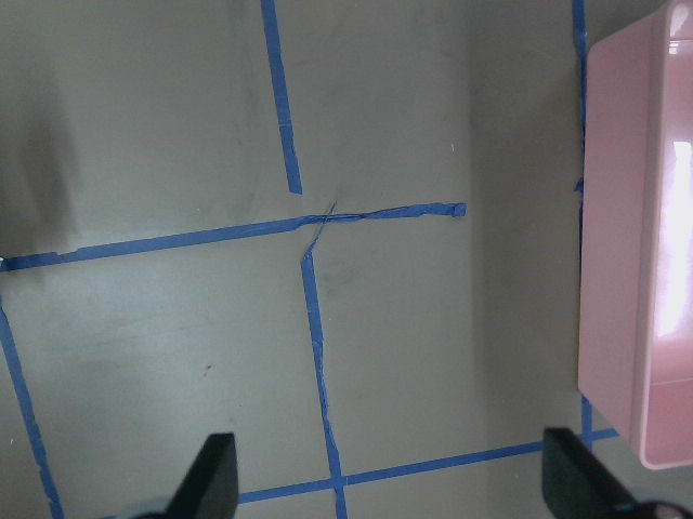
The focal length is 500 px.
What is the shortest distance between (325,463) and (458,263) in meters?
0.211

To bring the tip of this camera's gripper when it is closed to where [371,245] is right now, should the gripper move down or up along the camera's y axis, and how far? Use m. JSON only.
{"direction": "up", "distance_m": 0.070}

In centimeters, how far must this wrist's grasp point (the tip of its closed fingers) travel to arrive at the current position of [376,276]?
25.7

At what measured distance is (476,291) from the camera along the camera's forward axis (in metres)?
0.424

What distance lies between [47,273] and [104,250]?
0.048 m

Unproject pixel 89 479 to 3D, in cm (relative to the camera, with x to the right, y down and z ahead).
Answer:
(-22.0, 18.6, 42.7)

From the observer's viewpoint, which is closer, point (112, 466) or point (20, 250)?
point (20, 250)

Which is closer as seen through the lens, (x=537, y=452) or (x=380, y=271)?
(x=380, y=271)

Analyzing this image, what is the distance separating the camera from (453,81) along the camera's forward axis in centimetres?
38.6

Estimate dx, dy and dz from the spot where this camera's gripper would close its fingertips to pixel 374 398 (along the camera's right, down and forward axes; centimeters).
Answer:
(1.0, 6.1, 27.6)

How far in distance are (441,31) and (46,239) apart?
0.338 meters

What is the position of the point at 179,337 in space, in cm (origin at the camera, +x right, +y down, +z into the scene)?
(-13.7, 6.2, 40.8)

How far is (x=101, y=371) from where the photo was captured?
16.06 inches

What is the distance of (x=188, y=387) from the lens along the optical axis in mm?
418

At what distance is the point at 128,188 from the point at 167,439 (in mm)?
212

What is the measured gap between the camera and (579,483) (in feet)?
0.397

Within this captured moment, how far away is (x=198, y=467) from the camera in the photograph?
124mm

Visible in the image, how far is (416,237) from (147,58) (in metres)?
0.242

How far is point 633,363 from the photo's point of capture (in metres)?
0.356

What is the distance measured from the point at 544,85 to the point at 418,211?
0.452 feet

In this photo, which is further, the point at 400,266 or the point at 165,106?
the point at 400,266

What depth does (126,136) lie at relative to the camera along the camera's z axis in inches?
14.65

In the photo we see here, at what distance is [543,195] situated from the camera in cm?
41.2

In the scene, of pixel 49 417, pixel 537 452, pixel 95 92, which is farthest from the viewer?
pixel 537 452

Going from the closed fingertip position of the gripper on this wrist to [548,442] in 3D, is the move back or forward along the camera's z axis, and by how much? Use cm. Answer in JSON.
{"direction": "back", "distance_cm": 2.1}

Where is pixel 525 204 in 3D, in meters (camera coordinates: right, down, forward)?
(0.146, -0.046, 0.412)

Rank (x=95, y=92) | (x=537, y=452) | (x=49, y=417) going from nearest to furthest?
(x=95, y=92) < (x=49, y=417) < (x=537, y=452)
